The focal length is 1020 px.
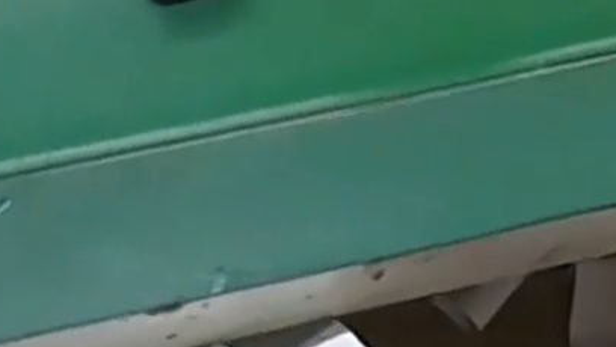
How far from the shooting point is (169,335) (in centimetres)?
33.0

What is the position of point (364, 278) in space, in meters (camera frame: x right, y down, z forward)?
(0.017, 0.033, 0.328)

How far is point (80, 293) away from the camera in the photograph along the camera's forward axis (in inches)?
12.65

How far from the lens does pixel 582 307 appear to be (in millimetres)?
1072

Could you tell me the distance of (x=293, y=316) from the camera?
334 millimetres

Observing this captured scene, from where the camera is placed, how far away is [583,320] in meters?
1.068

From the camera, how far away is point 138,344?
329mm

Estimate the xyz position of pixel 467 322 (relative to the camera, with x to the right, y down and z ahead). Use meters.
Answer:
(0.158, 0.149, 1.053)

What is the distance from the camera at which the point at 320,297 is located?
0.329 metres

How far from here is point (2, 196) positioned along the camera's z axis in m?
0.313

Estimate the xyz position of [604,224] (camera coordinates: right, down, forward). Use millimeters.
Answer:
(100, 17, 358)

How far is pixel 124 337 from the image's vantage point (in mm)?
325
